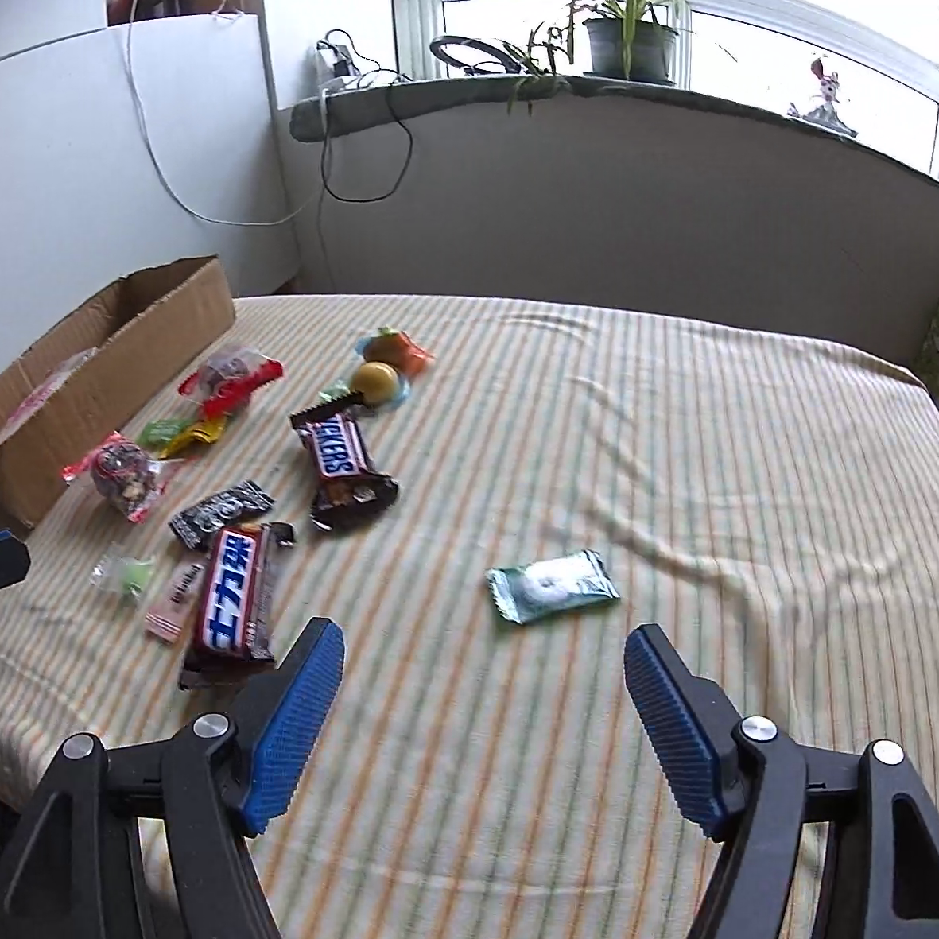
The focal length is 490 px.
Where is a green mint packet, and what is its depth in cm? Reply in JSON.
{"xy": [527, 594], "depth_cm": 17.8}
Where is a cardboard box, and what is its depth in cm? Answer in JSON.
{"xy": [157, 317], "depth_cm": 27.6}
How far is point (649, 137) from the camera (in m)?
0.496
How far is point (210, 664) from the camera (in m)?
0.151
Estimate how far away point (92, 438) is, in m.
0.252
